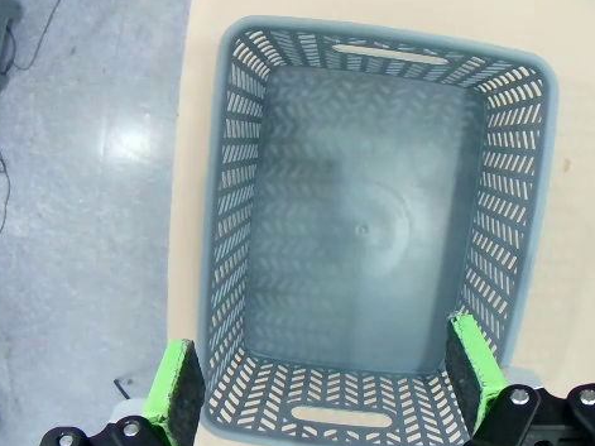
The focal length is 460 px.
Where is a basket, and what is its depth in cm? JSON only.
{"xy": [380, 156], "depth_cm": 40.1}
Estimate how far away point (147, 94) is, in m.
1.262
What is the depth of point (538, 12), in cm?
38.1
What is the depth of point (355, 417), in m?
0.378
